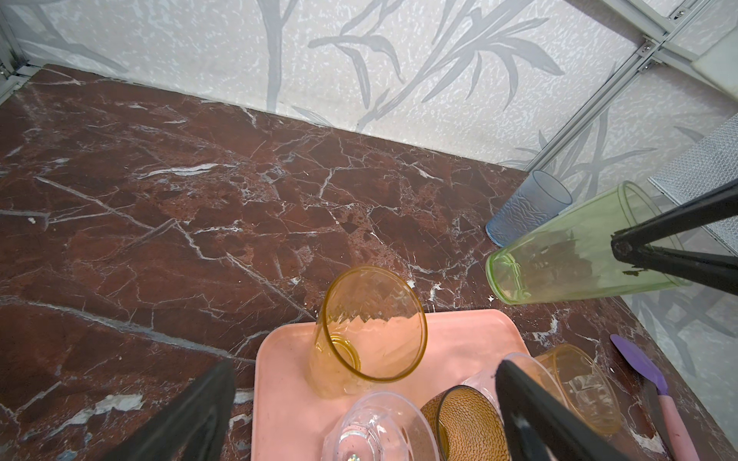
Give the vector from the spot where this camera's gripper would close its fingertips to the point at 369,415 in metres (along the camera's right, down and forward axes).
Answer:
(0.003, 0.136, 0.184)

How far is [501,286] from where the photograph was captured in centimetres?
29.6

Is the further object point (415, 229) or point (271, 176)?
point (415, 229)

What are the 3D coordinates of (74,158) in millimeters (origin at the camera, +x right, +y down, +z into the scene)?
(-378, -86, 334)

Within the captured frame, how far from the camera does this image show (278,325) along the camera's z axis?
0.303 meters

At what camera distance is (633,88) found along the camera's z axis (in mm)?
648

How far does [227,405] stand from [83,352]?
25.7 cm

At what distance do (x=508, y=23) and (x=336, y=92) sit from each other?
14.94 inches

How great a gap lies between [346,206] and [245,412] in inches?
11.77

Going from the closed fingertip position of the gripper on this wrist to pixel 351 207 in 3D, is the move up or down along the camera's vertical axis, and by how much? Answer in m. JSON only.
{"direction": "up", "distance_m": 0.087}

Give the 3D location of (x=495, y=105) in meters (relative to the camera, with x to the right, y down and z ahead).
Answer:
(0.332, -0.301, 0.675)

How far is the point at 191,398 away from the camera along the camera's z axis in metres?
0.073

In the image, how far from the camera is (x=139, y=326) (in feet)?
0.844

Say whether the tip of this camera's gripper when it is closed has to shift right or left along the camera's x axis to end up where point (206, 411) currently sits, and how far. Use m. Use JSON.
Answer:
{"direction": "left", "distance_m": 0.047}

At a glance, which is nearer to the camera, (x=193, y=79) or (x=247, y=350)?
(x=247, y=350)

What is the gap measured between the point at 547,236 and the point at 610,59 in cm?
69.1

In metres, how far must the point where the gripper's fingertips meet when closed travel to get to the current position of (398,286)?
0.129

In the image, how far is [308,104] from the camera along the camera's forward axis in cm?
57.6

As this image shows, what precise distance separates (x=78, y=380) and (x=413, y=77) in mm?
665

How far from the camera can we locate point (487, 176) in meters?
0.712

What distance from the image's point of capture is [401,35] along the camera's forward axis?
0.515 metres

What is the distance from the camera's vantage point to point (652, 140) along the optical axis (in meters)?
0.613

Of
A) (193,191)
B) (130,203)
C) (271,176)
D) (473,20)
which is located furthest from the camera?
(473,20)

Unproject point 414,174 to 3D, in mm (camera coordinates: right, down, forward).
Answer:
(108, -116, 591)

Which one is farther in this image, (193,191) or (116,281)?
(193,191)

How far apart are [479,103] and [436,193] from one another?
0.273 meters

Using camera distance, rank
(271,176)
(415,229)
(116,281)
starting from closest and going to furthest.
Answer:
(116,281)
(271,176)
(415,229)
